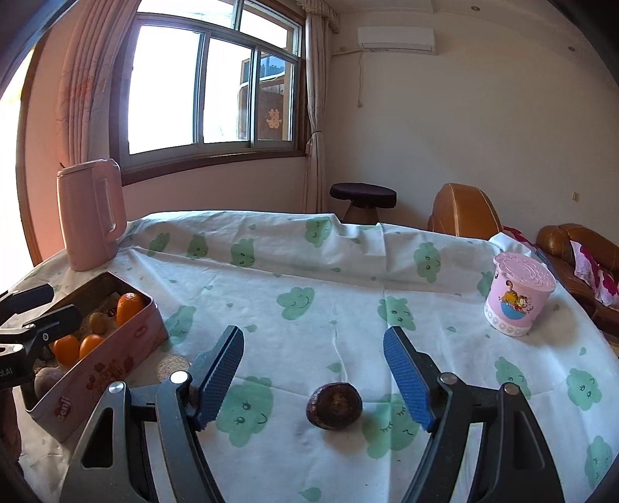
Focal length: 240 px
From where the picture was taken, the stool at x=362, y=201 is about 1934 mm away.
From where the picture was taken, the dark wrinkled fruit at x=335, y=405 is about 149 mm away.
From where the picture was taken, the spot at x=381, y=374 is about 194 mm away.
